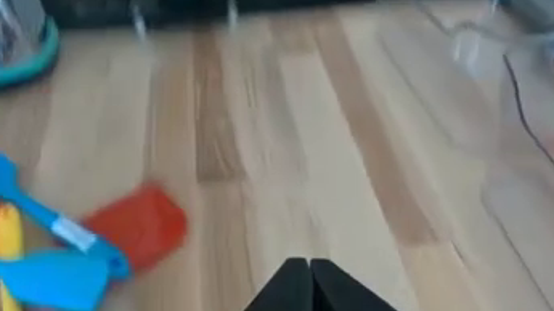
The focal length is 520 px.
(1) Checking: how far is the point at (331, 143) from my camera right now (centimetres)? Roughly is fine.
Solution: Around 43 centimetres.
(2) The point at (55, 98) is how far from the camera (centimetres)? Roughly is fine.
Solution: Roughly 50 centimetres.
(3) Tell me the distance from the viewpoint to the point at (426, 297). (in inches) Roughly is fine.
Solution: The camera is 12 inches from the point at (426, 297).
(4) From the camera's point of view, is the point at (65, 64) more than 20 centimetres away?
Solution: Yes.
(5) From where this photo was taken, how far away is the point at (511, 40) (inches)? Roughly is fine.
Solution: It's 22 inches away.
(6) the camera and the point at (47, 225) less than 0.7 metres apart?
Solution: Yes.
